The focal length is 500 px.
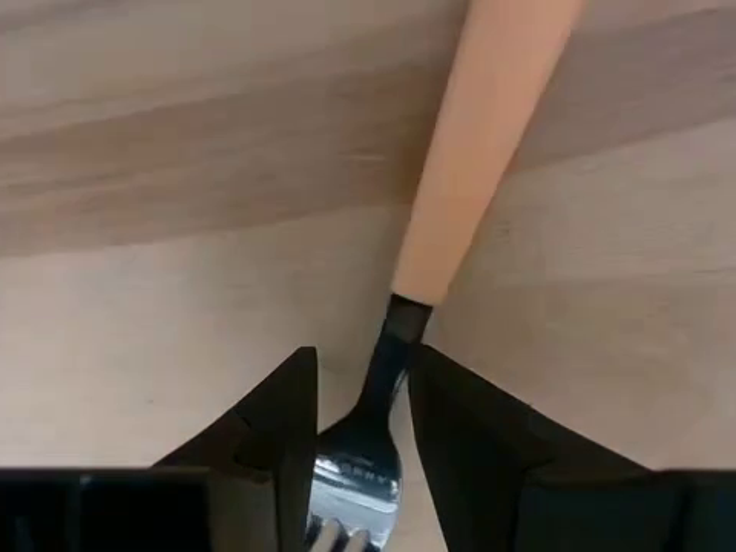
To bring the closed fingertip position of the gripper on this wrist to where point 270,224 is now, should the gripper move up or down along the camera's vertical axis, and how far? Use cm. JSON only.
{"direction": "up", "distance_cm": 3.0}

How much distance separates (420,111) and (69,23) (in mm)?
75

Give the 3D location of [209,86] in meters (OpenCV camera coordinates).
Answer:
(-0.033, -0.039, 0.099)

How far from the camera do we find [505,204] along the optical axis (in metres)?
0.100

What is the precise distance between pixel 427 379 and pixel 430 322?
0.019 m

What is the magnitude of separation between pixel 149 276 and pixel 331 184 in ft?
0.159

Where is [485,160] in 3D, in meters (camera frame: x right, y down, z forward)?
(0.021, -0.021, 0.092)

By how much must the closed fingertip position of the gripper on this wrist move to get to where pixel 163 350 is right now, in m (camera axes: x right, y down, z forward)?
(-0.050, -0.001, 0.007)

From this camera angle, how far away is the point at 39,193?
10.9cm

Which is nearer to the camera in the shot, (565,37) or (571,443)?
(571,443)

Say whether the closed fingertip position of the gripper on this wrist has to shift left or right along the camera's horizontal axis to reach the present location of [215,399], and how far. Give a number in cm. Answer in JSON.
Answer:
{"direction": "left", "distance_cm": 3.8}

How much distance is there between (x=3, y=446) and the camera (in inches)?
5.16

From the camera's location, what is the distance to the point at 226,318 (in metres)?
0.113

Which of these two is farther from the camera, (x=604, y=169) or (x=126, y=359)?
(x=126, y=359)

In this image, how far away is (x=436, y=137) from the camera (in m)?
0.093

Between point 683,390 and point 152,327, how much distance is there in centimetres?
11.7

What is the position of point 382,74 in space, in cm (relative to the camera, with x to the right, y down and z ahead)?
(0.3, -3.8, 9.6)

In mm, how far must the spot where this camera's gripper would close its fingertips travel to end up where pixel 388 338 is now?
9

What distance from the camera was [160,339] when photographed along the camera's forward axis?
0.381 feet

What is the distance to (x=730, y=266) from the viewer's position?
99 millimetres

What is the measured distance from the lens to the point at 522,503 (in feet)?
0.196

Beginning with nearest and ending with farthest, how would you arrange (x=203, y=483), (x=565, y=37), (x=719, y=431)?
(x=203, y=483), (x=565, y=37), (x=719, y=431)

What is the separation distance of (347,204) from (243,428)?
53mm

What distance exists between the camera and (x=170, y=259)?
4.34 inches

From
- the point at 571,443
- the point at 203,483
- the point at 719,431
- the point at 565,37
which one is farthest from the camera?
the point at 719,431

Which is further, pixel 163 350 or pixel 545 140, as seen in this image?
pixel 163 350

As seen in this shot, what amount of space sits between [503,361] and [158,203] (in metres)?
0.083
